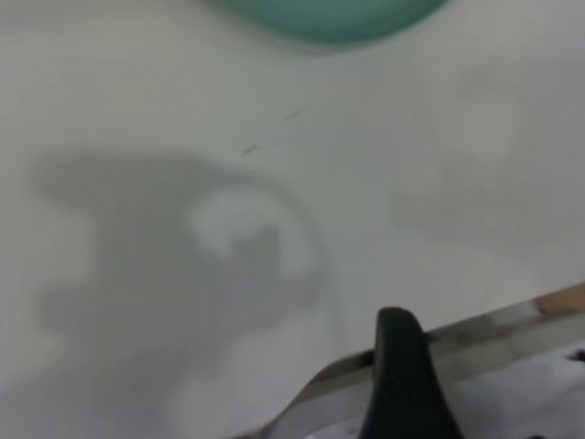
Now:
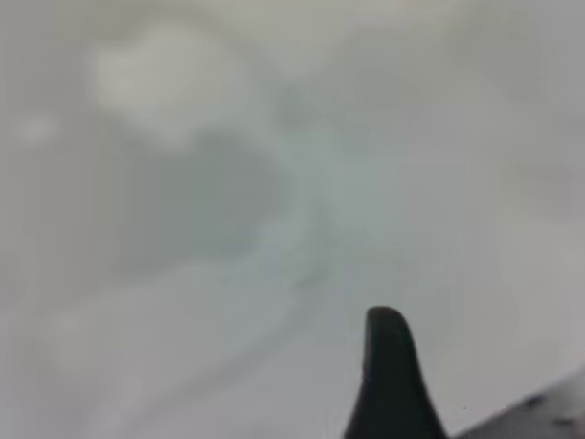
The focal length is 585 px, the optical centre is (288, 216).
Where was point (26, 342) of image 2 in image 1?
[31, 152]
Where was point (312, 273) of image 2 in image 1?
[275, 147]
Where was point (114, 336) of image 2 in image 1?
[101, 164]
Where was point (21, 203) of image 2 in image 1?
[44, 38]
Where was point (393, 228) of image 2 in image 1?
[351, 121]
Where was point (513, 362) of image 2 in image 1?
[474, 280]
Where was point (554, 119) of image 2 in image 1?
[507, 50]
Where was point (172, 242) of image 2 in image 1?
[157, 93]
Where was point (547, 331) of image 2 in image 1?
[509, 255]
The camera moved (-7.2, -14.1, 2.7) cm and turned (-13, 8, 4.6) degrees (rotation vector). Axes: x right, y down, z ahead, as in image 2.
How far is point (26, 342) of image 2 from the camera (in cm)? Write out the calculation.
Match in image 1: (31, 152)
Lens distortion: small
With the camera's turn undone = (31, 152) rotated by (13, -8, -4.6) degrees = (-101, 29)
Parallax in y = 29 - 342 = -313 px
Pixels from centre = 29 - 216 = -187 px
Depth = (focal length × move down - pixels from centre × move ahead) / parallax = (585 × (-14.1) - (-187) × 2.7) / (-313) = (-8248.5 - (-504.9)) / (-313) = -7743.6 / (-313) = 24.7 cm
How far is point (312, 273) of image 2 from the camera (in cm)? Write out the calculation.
Match in image 1: (275, 147)
Lens distortion: small
With the camera's turn undone = (275, 147) rotated by (13, -8, -4.6) degrees = (178, 9)
Parallax in y = 9 - 273 = -264 px
Pixels from centre = 9 - 216 = -207 px
Depth = (focal length × move down - pixels from centre × move ahead) / parallax = (585 × (-14.1) - (-207) × 2.7) / (-264) = (-8248.5 - (-558.9)) / (-264) = -7689.6 / (-264) = 29.1 cm
